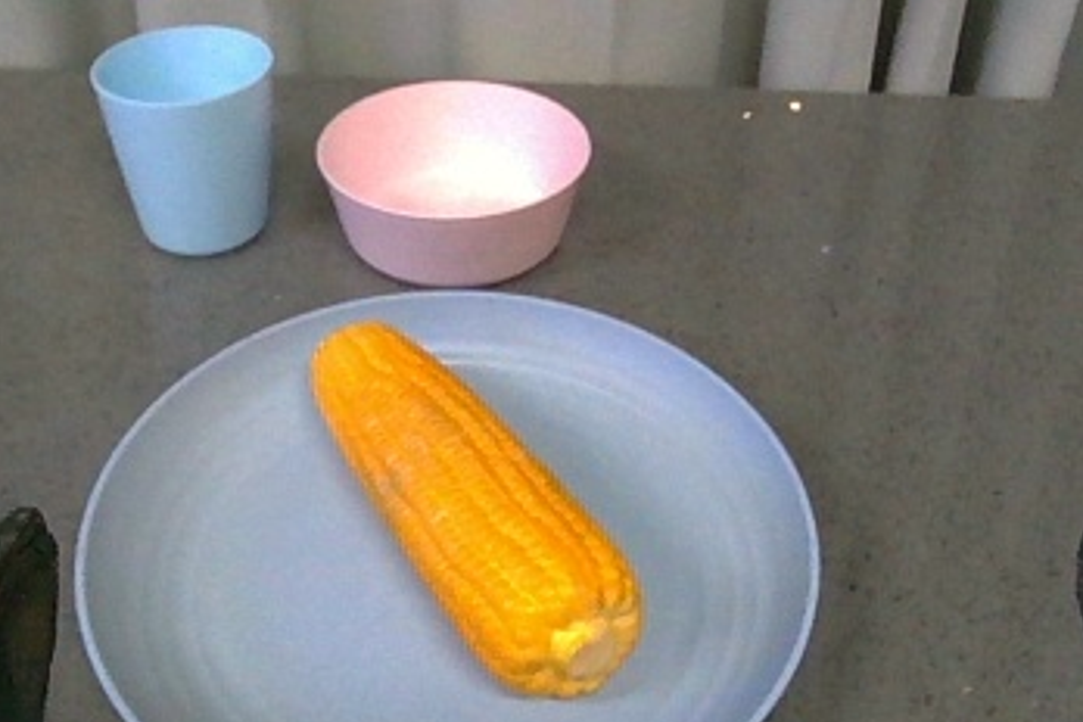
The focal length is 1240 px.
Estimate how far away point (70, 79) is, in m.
0.717
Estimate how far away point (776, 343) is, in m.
0.505
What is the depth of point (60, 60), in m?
0.742
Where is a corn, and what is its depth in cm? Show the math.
Position in the image: (477, 505)
Edge pixels: (406, 555), (535, 458)
Size in pixels = √((535 − 406)² + (555 − 458)²) = 161 px
Physical size ≈ 4.8 cm
Depth = focal length × physical size ÷ size in pixels = 1240 × 4.8 ÷ 161 = 37.0 cm
